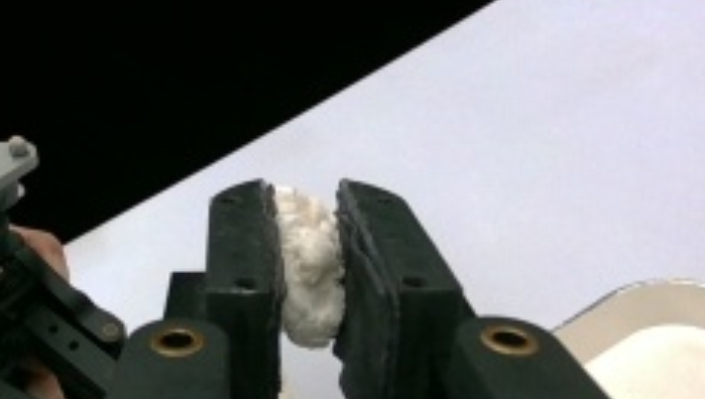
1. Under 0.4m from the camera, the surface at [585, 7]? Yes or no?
No
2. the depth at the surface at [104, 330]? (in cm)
22.6cm
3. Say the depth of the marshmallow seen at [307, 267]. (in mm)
96mm
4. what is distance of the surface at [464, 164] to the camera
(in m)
0.420m
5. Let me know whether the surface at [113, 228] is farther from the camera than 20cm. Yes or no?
Yes
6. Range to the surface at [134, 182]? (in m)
1.129m
